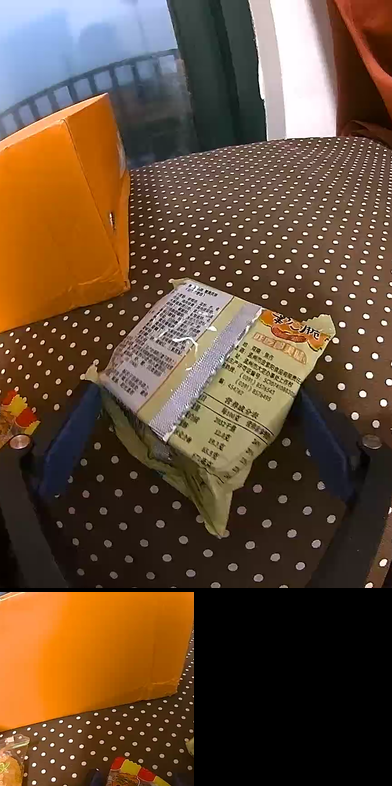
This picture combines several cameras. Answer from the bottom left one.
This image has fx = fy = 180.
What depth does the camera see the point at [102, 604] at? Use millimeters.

Around 116mm

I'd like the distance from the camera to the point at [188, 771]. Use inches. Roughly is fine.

Around 5in

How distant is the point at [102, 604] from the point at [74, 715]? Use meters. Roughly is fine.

Around 0.11m

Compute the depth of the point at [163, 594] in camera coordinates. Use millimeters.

Around 116mm

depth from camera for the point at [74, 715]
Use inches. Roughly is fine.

Around 7in

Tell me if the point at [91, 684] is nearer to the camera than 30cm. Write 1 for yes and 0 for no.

1

